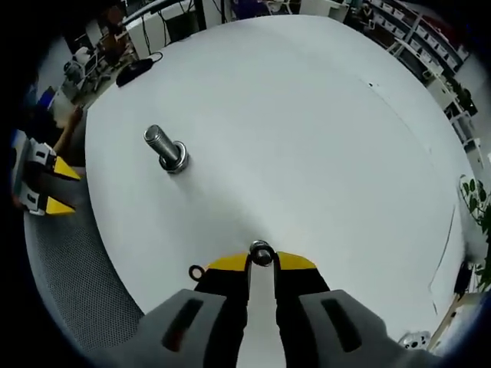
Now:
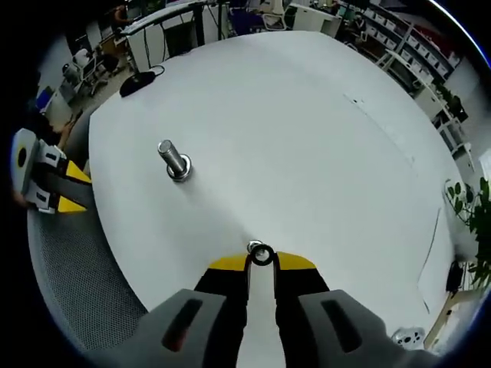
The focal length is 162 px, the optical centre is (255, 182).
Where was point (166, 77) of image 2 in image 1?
[164, 63]
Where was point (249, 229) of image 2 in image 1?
[252, 227]
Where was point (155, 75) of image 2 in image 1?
[153, 62]
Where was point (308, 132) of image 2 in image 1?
[322, 115]
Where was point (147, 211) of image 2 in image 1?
[141, 206]
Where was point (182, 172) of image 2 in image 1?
[176, 161]
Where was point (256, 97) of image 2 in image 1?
[262, 78]
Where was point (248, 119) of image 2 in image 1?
[252, 101]
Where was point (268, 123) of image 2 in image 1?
[276, 105]
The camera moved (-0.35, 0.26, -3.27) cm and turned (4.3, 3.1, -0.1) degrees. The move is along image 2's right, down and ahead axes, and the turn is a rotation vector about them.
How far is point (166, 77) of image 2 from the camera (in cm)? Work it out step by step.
Match in image 1: (164, 63)
Lens distortion: too large to triangulate
Estimated depth: about 30.9 cm
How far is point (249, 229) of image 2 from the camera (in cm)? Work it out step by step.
Match in image 1: (252, 227)
Lens distortion: small
Without the rotation = (252, 227) rotated by (-4.3, -3.1, 0.1) degrees = (243, 241)
Disparity in y = 241 - 229 = 12 px
Pixels from centre = 241 - 182 = 59 px
Depth = (focal length * move down - pixels from centre * move ahead) / disparity = (162 * 0.26 - 59 * (-3.27)) / 12 = (42.12 - (-192.93)) / 12 = 235.05 / 12 = 19.6 cm
